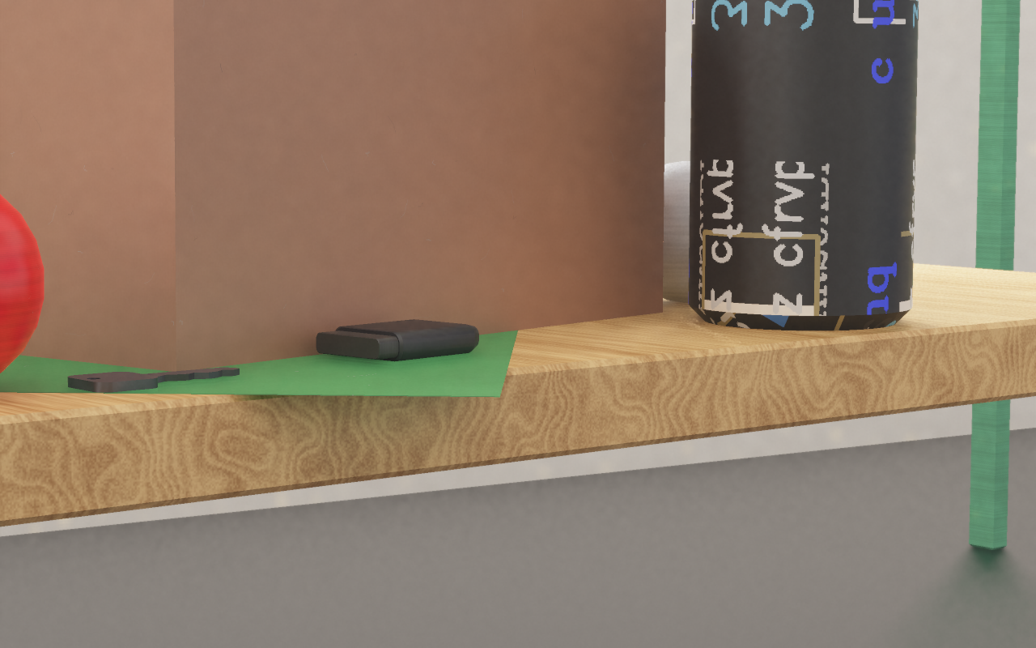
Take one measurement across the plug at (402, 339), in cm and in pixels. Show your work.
Physical span: about 5.4 cm
Edge pixels: (316, 348), (478, 333)
Span in the image = sqrt((478 - 316)^2 + (348 - 333)^2) = 163 px
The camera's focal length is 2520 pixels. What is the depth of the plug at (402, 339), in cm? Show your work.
Distance = focal length * physical span / span in the image = 2520 * 5.4 / 163 = 83.5 cm
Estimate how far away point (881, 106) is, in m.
0.902
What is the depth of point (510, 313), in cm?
89.8
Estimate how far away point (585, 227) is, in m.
0.931
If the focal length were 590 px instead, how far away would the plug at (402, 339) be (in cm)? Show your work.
Distance = focal length * physical span / span in the image = 590 * 5.4 / 163 = 19.5 cm
